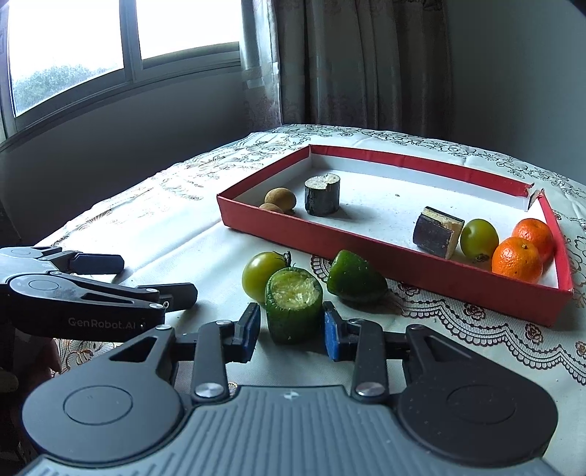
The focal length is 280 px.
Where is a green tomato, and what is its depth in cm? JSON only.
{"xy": [479, 238], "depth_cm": 17.8}
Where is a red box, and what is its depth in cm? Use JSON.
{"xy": [426, 182], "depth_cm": 30.3}
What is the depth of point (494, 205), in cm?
25.4
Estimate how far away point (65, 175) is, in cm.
66.2
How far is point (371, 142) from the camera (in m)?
0.475
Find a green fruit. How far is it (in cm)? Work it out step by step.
Pixel: (352, 280)
Edges: (330, 267), (384, 294)
Size in pixels = sqrt((384 - 330)^2 + (294 - 267)^2) = 60 px
Actual size: about 3.8 cm
Distance = focal length * actual size / size in pixels = 280 * 3.8 / 60 = 17.7 cm
